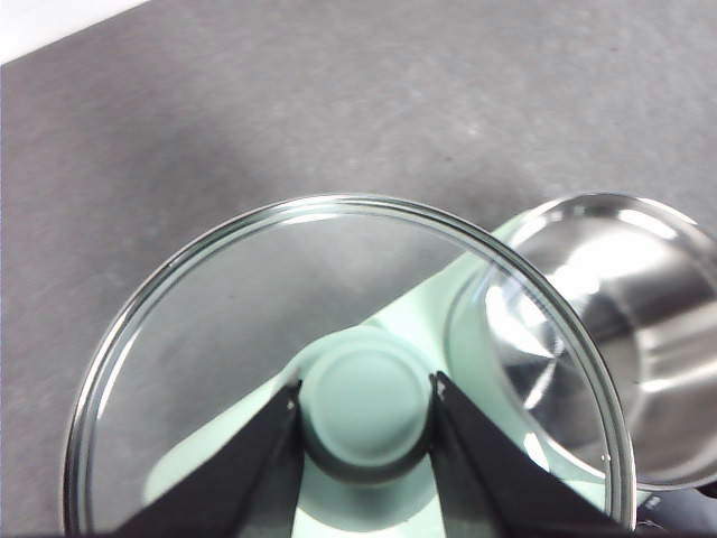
**How far into the scene is the spot at pixel [103, 365], counting from the camera (meters)? No need to be exact.**
approximately 0.14 m

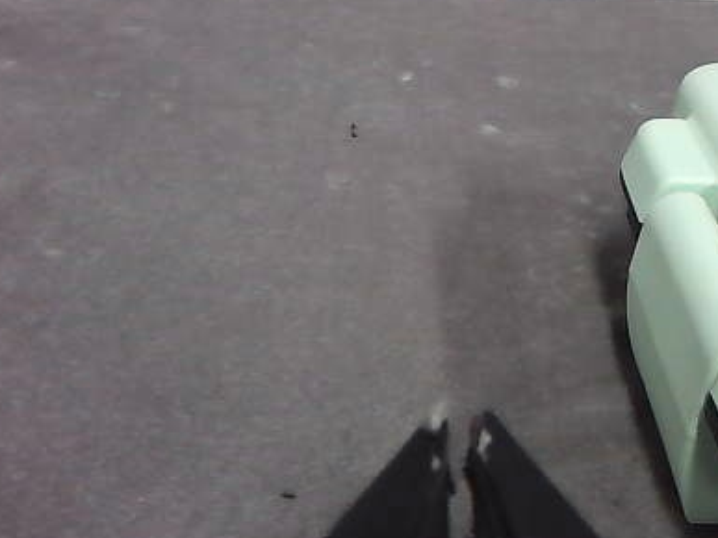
**How far into the scene is the spot at pixel [236, 381], counting from the camera (meters)? No need to be exact.**
approximately 0.30 m

